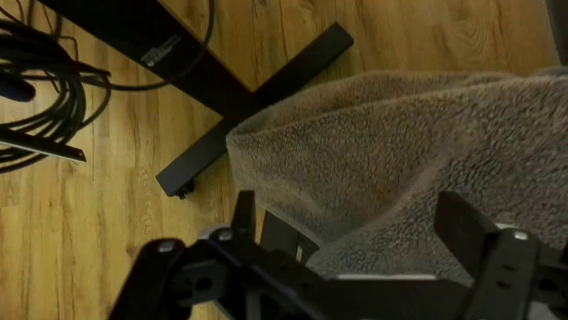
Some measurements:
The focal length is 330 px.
* **point [501, 139] depth from viewpoint:** 0.208m
* **estimated depth of point [102, 160]:** 0.996m
* **point [487, 35] depth:** 0.786m
* **distance point [487, 35] to point [445, 49]:** 0.097m
* **point [347, 60] depth from viewpoint:** 0.854m
* **point [366, 181] z distance from camera:** 0.278m
